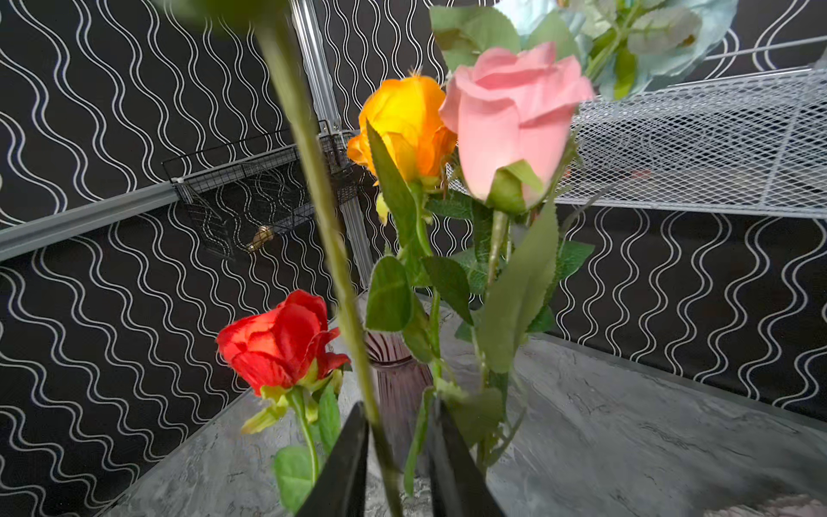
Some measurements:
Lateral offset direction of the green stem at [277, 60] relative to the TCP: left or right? left
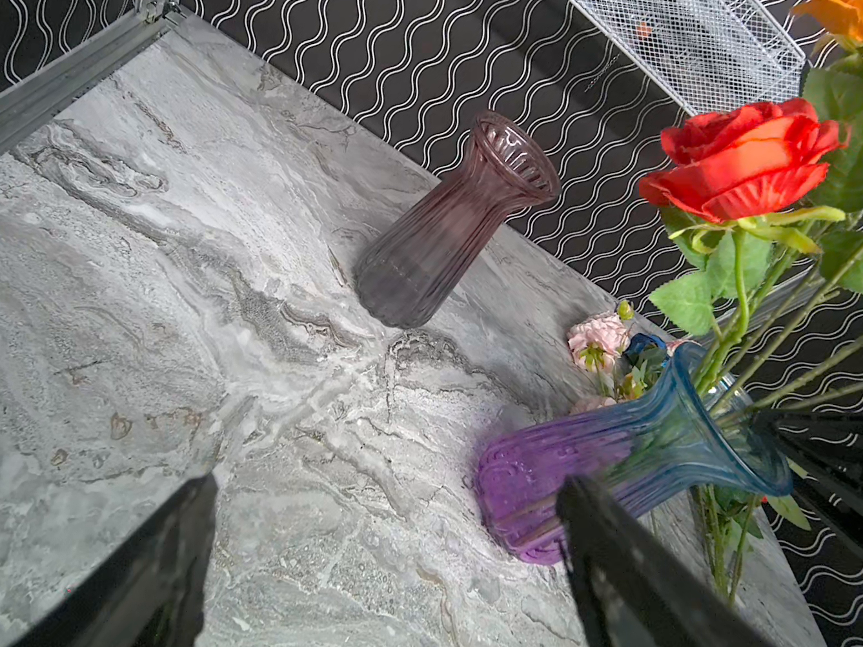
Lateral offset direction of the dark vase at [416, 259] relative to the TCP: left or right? right
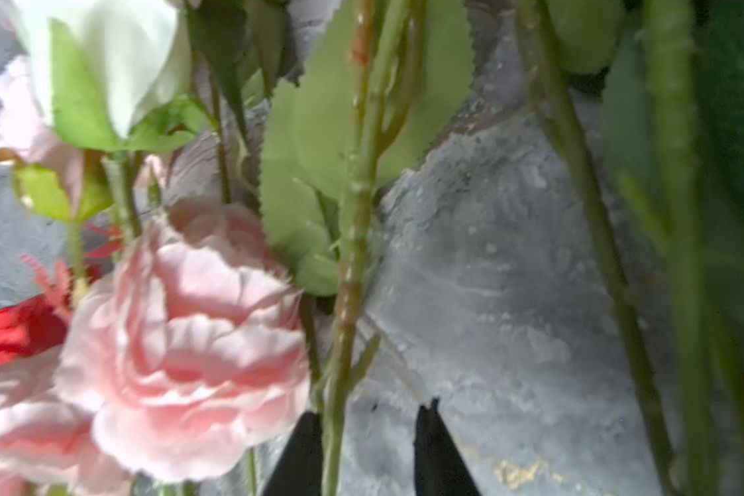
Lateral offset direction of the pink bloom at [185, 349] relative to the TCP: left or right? left
